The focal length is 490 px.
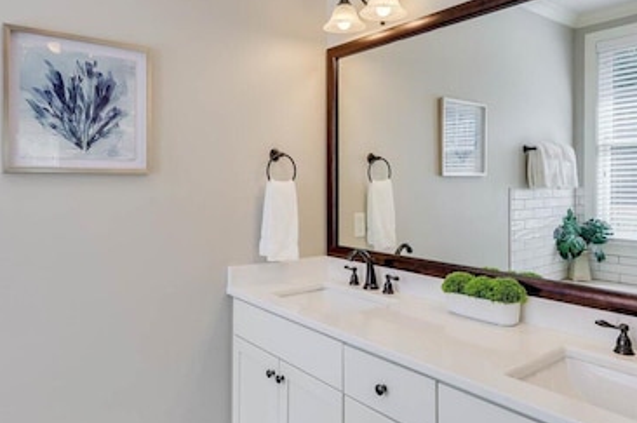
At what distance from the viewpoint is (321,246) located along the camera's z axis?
2439 mm

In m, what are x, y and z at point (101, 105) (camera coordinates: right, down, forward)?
(-0.80, -0.39, 1.74)

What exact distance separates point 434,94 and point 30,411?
1.88 m

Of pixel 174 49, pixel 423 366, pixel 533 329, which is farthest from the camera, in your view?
pixel 174 49

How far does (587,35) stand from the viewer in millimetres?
1502

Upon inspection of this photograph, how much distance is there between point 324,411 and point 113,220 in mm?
1019

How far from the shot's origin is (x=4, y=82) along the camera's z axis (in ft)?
5.05

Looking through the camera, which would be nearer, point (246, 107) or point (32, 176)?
point (32, 176)

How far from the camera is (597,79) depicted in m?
1.49

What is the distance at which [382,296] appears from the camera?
2.03 meters

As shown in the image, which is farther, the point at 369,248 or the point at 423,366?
the point at 369,248

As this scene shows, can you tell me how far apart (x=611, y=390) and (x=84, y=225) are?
67.6 inches

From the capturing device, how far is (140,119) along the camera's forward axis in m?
1.83

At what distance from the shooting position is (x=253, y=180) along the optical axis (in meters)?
2.17

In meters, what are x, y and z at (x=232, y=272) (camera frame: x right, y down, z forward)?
(-0.38, 0.26, 2.12)

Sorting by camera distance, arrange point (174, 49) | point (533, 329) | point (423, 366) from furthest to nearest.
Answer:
point (174, 49) → point (533, 329) → point (423, 366)

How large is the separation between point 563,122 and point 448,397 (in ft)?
3.02

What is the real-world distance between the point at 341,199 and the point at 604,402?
4.40 ft

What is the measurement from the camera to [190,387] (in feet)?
6.68

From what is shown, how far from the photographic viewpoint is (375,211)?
220 cm

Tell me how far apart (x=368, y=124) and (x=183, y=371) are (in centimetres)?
133

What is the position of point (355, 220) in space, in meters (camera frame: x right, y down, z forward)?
(0.17, 0.04, 2.31)
